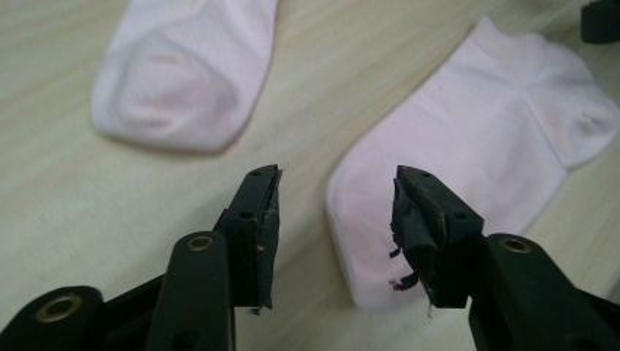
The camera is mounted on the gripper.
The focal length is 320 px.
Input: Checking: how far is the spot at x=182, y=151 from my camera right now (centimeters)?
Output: 13.5 centimeters
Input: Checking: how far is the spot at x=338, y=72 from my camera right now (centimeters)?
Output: 16.2 centimeters
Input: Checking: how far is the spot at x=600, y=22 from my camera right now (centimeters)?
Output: 15.3 centimeters
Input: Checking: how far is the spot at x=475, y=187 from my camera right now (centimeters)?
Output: 14.8 centimeters
